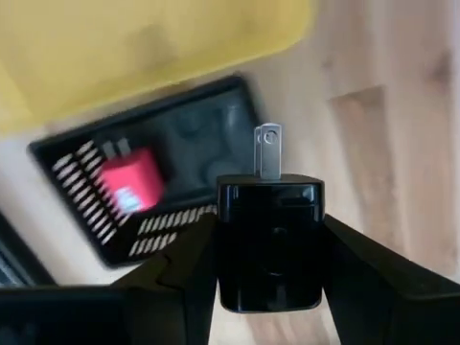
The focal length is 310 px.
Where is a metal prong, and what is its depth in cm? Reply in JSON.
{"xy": [267, 151], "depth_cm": 9.5}
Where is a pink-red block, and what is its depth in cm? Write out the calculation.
Position in the image: (130, 182)
Opposite edges: (123, 157), (145, 210)
Size in pixels = √((145 − 123)² + (210 − 157)²) = 57 px
Physical size ≈ 4.3 cm
Distance from the camera = focal length × physical size / size in pixels = 310 × 4.3 / 57 = 23.4 cm
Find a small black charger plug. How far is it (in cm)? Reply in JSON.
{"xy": [268, 207], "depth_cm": 8.8}
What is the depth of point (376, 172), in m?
0.244
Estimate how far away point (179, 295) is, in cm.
6.3
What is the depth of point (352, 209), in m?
0.262
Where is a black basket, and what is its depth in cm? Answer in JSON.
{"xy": [185, 144], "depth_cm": 24.6}
